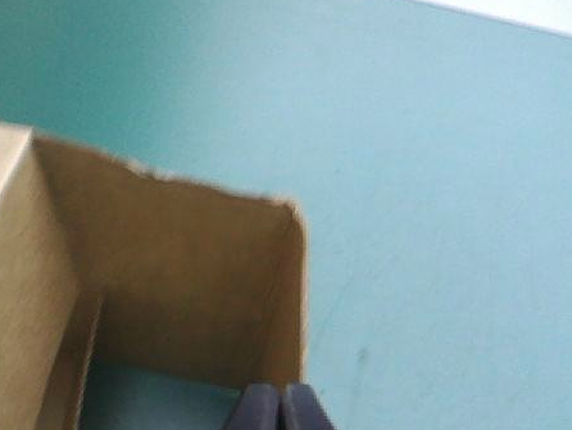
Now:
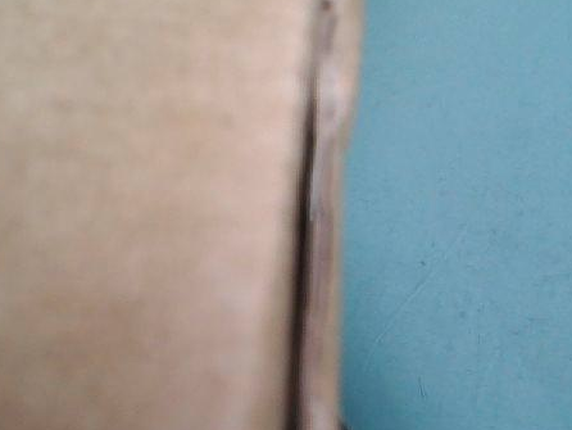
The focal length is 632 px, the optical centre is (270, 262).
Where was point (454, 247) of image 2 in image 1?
hidden
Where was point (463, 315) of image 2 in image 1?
hidden
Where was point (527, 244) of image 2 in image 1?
hidden
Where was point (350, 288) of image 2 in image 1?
hidden
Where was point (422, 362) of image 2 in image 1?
hidden
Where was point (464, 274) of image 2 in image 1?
hidden
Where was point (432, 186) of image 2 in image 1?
hidden
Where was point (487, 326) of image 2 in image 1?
hidden
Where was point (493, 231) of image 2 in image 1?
hidden
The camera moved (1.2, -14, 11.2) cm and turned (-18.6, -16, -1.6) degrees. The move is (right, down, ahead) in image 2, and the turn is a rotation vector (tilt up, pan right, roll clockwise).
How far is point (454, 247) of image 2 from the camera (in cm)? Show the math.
Same point in image 1: hidden, so can't triangulate
Estimated depth: about 27.9 cm
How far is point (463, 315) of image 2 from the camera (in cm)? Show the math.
Same point in image 1: hidden, so can't triangulate
Estimated depth: about 27.4 cm
